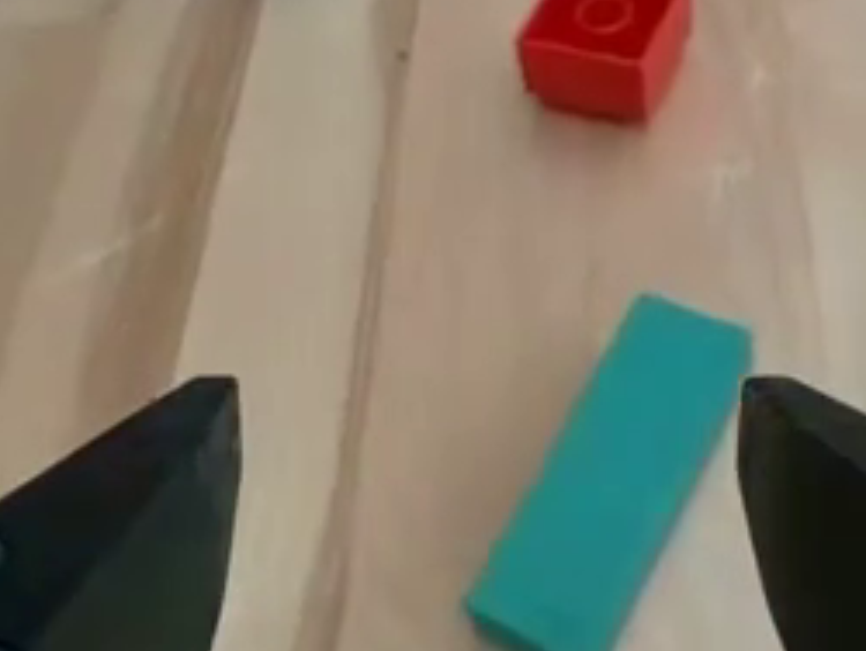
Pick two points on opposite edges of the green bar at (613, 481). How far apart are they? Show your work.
Actual size: about 2.5 cm
Endpoints: (551, 448), (676, 514)
Apparent size = sqrt((676 - 551)^2 + (514 - 448)^2) = 141 px
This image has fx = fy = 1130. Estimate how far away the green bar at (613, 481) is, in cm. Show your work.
Distance from the camera = focal length * actual size / apparent size = 1130 * 2.5 / 141 = 20.0 cm
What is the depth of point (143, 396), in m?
0.257
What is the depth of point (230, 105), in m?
0.306
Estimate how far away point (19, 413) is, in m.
0.262
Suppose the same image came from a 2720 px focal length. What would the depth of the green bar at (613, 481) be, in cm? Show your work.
Distance from the camera = focal length * actual size / apparent size = 2720 * 2.5 / 141 = 48.2 cm
